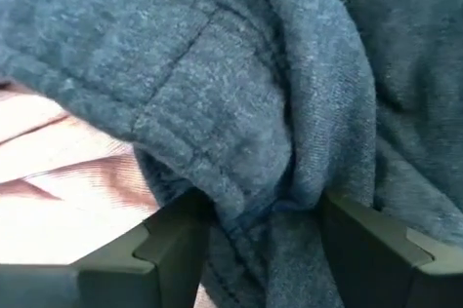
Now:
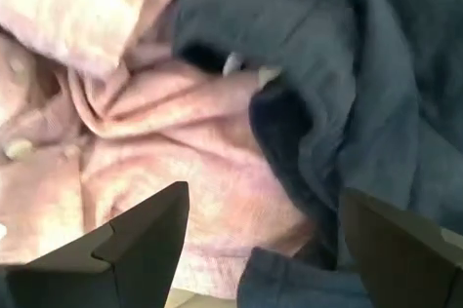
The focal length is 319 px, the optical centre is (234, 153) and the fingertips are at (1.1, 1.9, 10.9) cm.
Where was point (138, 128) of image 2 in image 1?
out of view
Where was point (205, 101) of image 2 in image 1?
[82, 137]
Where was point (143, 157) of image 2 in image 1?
out of view
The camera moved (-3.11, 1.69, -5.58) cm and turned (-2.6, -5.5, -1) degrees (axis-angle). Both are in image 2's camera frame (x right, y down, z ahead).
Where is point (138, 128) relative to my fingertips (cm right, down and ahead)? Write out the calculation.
In image 1: out of view, so can't triangulate
Depth: about 19.0 cm
Right of the camera = (x - centre x) * depth / focal length = (138 - 234) * 19.0 / 319 = -5.7 cm
Down from the camera = (y - centre y) * depth / focal length = (128 - 153) * 19.0 / 319 = -1.5 cm
Offset = (right, down, depth) - fingertips = (-5.7, -1.5, 19.0) - (1.1, 1.9, 10.9) = (-6.8, -3.4, 8.1) cm
Would the fingertips close on that exact spot? no
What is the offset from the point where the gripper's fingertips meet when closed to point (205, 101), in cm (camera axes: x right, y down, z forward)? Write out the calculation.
In image 1: (82, 137)
Lens distortion: small
Corrected for the turn = (82, 137) rotated by (2.6, 5.5, 1) degrees = (118, 121)
Disparity in x = 118 - 205 = -87 px
Pixels from centre = 118 - 234 = -116 px
Depth = (focal length * move right - pixels from centre * move ahead) / disparity = (319 * (-3.11) - (-116) * (-5.58)) / (-87) = (-992.09 - 647.28) / (-87) = -1639.37 / (-87) = 18.8 cm
Right of the camera = (x - centre x) * depth / focal length = (205 - 234) * 18.8 / 319 = -1.7 cm
Down from the camera = (y - centre y) * depth / focal length = (101 - 153) * 18.8 / 319 = -3.1 cm
Offset = (right, down, depth) - fingertips = (-1.7, -3.1, 18.8) - (1.1, 1.9, 10.9) = (-2.8, -5.0, 7.9) cm
Would the fingertips close on that exact spot? no
